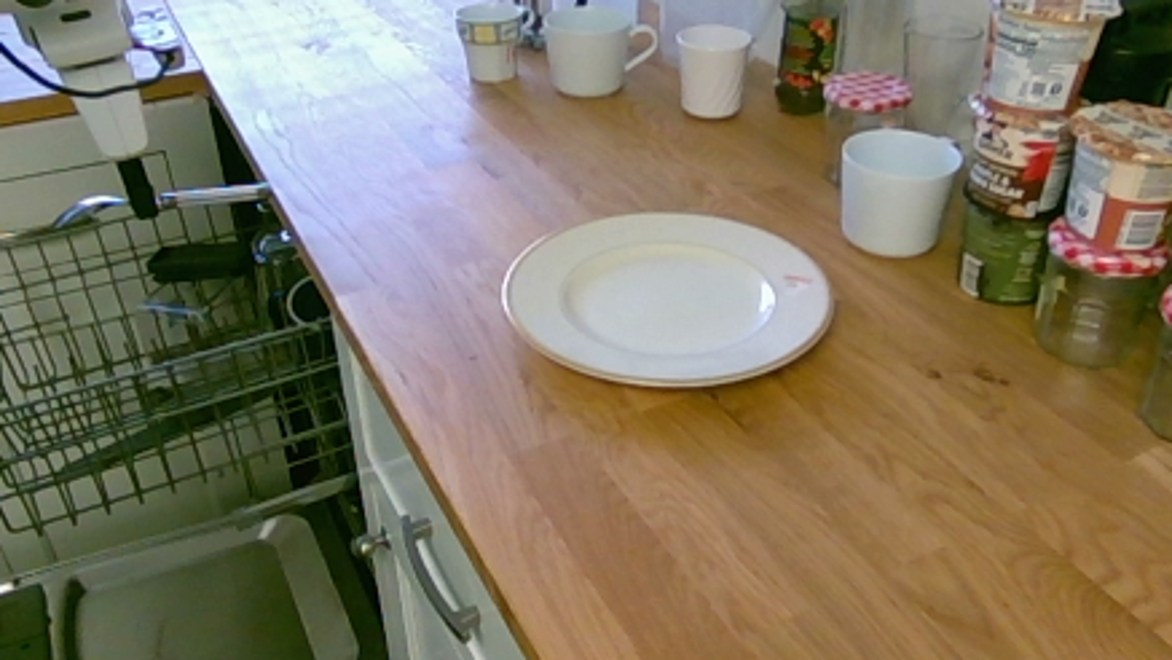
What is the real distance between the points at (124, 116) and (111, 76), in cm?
3.2
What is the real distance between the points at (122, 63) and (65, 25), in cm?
4.7
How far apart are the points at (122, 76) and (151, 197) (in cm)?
16.8
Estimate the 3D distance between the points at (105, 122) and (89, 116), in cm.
1.2
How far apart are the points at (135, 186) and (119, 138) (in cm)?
12.1
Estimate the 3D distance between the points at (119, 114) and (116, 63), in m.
0.039
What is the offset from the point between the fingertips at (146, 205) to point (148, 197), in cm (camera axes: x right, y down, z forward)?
0.9, -0.6, -1.4
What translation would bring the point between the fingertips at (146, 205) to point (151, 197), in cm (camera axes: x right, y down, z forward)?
1.1, -0.6, -1.3
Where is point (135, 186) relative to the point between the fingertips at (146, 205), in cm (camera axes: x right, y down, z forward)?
0.3, -1.4, -2.8
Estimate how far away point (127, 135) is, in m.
0.833
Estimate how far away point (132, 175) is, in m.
0.935
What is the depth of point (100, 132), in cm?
82.3
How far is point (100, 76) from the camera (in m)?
0.810
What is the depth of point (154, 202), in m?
0.963
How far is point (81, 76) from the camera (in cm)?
80.5
